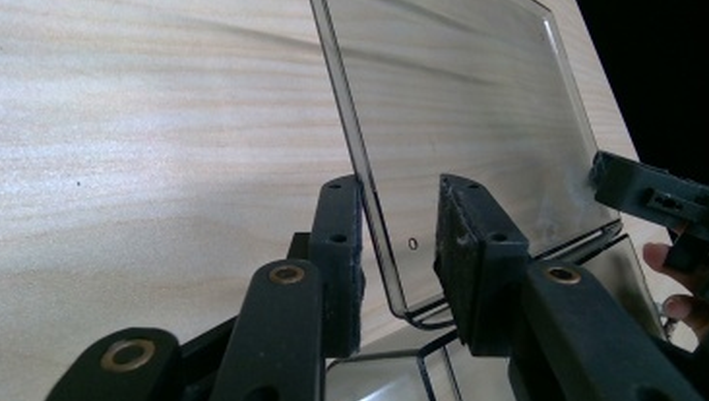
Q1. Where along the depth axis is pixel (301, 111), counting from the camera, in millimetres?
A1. 153

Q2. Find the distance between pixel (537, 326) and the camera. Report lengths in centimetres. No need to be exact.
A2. 7

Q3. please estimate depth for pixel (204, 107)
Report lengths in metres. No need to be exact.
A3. 0.13

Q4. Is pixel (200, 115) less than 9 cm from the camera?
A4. No

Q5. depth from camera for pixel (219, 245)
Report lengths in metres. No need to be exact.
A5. 0.12

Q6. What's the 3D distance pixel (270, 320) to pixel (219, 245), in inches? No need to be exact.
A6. 2

